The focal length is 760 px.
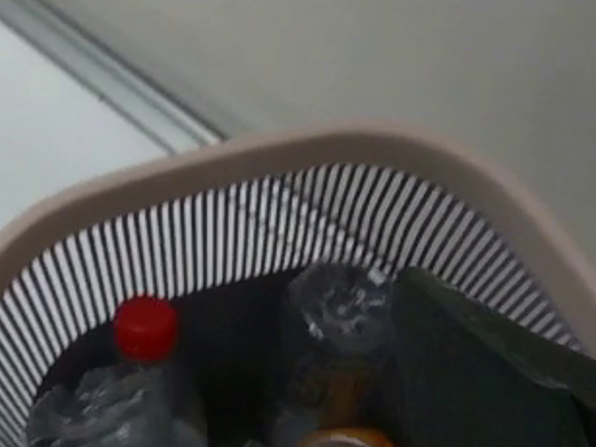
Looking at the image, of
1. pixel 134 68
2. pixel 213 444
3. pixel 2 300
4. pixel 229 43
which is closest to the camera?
pixel 2 300

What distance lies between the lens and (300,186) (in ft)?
1.157

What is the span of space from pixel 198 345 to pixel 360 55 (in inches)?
9.06

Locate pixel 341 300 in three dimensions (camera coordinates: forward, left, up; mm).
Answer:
(411, -22, -41)

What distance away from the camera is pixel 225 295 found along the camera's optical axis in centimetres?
40.4

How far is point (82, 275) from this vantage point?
0.338m

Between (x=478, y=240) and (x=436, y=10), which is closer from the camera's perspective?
(x=478, y=240)

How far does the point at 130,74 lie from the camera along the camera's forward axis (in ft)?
2.445

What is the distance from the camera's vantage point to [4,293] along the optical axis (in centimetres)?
29.7

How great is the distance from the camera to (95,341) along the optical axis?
385 mm

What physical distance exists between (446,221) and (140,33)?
445 mm

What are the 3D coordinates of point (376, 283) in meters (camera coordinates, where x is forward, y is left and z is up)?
(0.413, -0.040, -0.031)

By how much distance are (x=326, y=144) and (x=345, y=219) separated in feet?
0.177

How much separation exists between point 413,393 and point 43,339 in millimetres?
250

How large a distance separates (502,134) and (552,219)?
0.172m

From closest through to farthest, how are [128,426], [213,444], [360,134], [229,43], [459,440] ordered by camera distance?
[459,440], [360,134], [128,426], [213,444], [229,43]

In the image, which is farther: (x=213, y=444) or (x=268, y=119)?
(x=268, y=119)

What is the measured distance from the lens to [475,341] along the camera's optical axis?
108mm

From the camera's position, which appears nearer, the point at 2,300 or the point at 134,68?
the point at 2,300

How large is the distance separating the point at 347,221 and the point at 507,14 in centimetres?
15.1

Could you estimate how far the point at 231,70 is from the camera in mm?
639

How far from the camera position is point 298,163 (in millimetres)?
340

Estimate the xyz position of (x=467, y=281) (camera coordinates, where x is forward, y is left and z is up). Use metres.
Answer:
(0.366, -0.077, -0.026)
